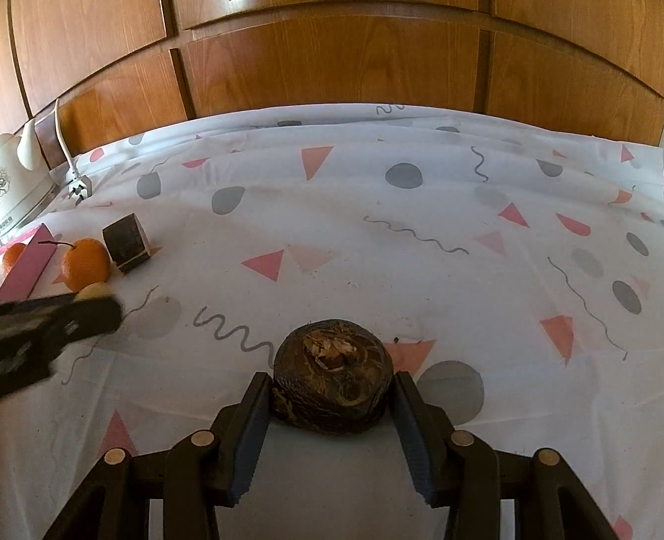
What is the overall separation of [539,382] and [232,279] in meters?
0.17

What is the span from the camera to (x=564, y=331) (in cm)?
12.6

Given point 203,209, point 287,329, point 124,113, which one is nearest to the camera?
point 287,329

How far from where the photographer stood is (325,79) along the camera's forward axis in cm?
32.6

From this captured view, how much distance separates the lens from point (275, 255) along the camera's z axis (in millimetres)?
181

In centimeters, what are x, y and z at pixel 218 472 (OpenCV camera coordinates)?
(-2.9, 5.1, 6.2)

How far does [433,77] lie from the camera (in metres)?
0.31

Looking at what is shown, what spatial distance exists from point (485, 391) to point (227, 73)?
42.1 centimetres

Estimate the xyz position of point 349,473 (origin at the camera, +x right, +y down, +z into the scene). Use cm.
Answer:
(0.7, 7.2, 9.2)

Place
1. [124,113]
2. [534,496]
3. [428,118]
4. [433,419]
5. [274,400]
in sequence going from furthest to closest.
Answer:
[124,113] → [428,118] → [274,400] → [433,419] → [534,496]

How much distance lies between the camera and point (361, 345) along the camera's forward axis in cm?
10.9

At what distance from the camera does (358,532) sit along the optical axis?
7.5cm

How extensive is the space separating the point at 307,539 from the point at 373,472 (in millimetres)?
35

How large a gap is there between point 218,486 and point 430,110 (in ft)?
1.27

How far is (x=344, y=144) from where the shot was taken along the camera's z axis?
23.0 cm

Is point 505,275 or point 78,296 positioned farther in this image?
point 505,275

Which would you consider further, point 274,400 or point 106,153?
point 106,153

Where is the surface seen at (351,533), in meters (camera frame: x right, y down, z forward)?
(0.007, 0.088, 0.075)

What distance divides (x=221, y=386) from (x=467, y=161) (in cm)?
23.3

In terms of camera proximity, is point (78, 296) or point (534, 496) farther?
point (78, 296)

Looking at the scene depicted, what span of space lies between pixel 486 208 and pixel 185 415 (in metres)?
0.23

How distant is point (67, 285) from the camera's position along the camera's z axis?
0.16m

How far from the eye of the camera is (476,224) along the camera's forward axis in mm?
192
